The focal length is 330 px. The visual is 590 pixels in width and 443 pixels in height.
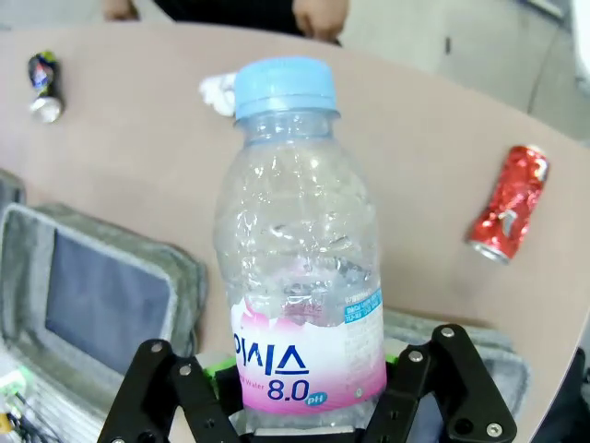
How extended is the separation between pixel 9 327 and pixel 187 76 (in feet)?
1.472

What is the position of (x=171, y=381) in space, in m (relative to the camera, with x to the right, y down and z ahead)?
(-0.041, 0.051, 0.100)

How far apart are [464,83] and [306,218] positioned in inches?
56.11

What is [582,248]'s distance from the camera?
1.087 feet

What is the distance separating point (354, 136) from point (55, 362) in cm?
49.7

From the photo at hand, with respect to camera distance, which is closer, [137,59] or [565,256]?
[565,256]

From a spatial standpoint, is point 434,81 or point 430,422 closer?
point 430,422

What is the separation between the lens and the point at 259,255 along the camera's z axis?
9.4cm

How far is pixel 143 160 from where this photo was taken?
38.3 cm

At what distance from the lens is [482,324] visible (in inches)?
13.38

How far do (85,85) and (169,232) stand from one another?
26.9 centimetres

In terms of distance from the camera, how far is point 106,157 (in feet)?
1.272

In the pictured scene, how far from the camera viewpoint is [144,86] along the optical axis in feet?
1.271

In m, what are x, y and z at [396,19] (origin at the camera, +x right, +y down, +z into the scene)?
(0.446, -0.900, 1.209)

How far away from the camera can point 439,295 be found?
0.346m

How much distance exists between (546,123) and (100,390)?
1.721 m

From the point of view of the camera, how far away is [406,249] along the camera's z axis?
13.86 inches

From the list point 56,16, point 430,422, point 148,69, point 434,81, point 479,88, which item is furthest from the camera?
point 56,16

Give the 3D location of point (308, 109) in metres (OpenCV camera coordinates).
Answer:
(0.005, -0.036, 0.098)

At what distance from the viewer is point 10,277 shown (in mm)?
371

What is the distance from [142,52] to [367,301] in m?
0.459

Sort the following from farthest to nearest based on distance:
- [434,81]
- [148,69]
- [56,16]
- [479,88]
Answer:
[56,16] → [479,88] → [148,69] → [434,81]
